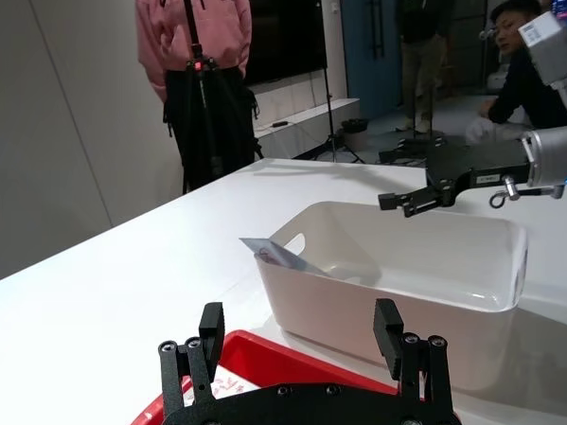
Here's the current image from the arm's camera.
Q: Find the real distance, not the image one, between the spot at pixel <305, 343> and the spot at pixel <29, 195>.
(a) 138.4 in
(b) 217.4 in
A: (a) 138.4 in
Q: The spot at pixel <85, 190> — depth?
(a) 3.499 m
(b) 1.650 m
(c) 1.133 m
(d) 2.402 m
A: (a) 3.499 m
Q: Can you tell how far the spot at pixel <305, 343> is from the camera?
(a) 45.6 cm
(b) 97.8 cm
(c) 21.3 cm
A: (a) 45.6 cm
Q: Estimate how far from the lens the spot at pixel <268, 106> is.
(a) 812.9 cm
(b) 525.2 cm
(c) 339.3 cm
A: (c) 339.3 cm
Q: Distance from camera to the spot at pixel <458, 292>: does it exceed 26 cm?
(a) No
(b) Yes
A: (b) Yes
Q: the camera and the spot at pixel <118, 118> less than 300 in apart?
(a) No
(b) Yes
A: (b) Yes
